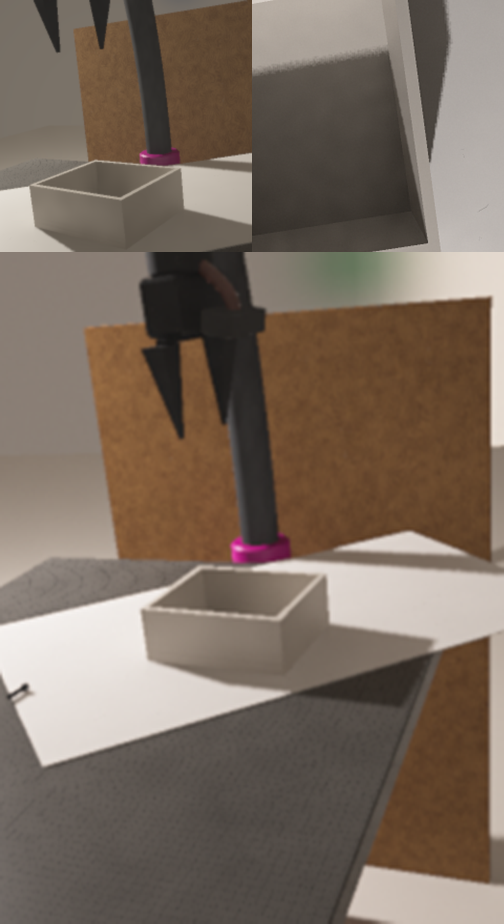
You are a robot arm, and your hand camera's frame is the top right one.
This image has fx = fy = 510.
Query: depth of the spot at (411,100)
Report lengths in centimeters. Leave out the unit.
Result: 28.7
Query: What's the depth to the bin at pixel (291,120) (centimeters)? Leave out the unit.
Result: 34.3
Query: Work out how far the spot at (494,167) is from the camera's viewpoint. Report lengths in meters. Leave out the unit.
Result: 0.365
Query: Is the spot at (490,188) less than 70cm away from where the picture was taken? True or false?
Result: True
